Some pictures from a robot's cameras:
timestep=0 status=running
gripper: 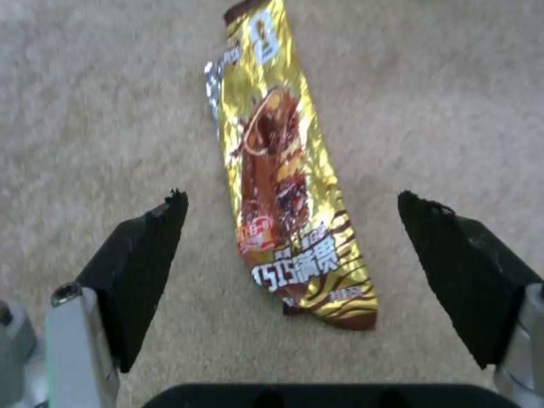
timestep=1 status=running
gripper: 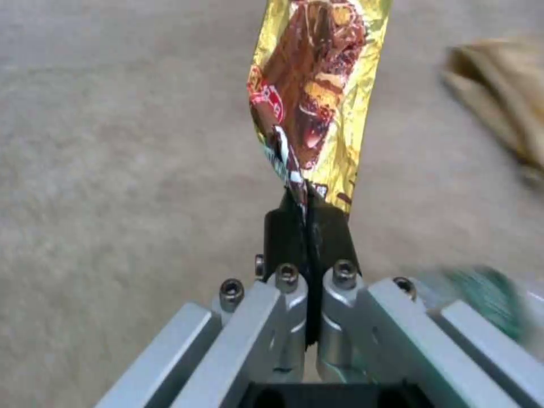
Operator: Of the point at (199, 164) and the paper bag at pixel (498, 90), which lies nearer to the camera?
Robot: the point at (199, 164)
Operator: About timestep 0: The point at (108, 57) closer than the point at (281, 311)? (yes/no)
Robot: no
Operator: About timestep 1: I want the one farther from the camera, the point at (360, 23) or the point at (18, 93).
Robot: the point at (18, 93)
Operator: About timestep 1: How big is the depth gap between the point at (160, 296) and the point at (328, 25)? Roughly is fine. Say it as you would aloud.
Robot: three inches
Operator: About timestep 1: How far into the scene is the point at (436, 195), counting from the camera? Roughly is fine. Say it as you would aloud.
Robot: twelve inches
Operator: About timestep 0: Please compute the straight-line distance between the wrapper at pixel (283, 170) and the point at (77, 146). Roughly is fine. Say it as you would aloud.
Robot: six inches
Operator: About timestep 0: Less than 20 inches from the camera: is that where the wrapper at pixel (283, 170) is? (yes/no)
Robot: yes
